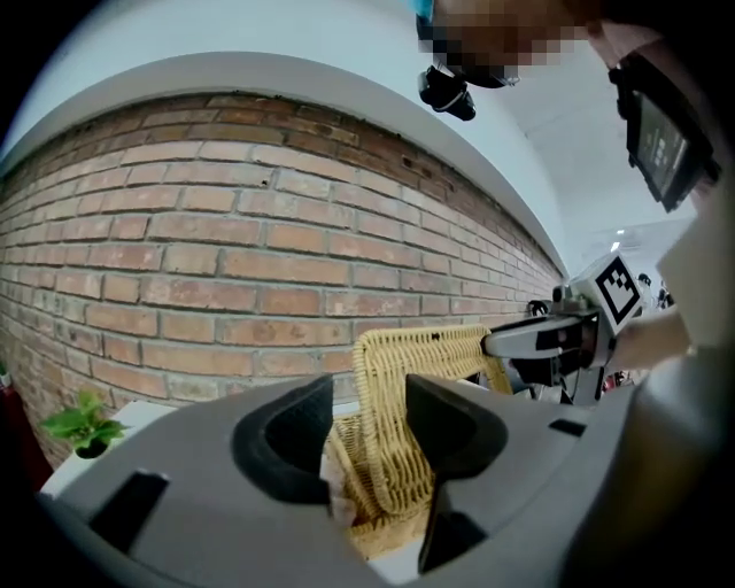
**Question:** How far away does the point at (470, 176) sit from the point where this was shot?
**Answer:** 19.4 inches.

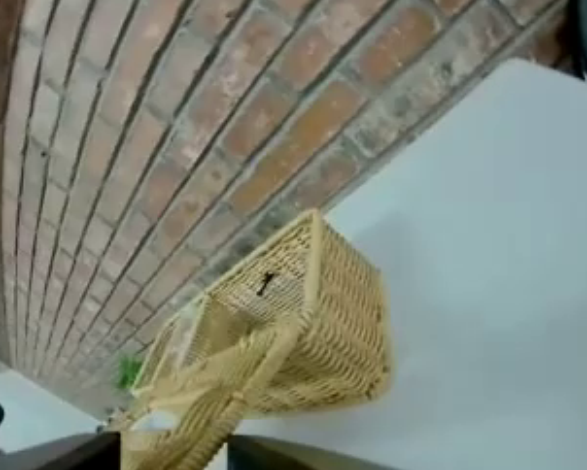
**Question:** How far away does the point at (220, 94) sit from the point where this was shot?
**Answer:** 14.0 inches.

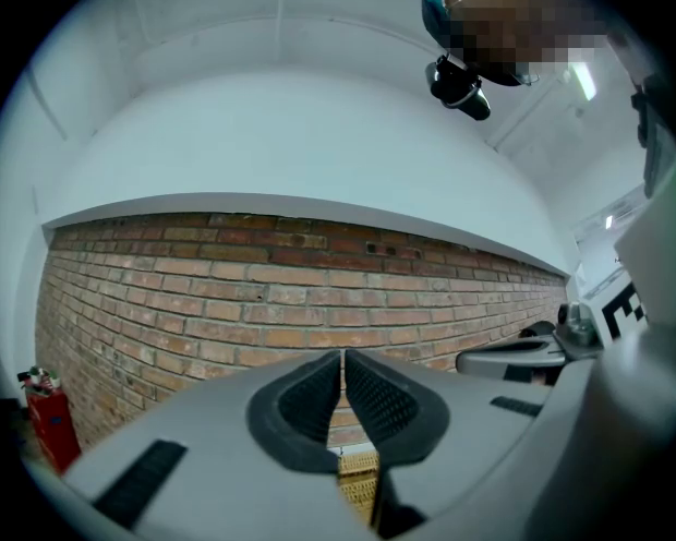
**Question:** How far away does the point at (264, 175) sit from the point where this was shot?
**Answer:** 14.9 inches.

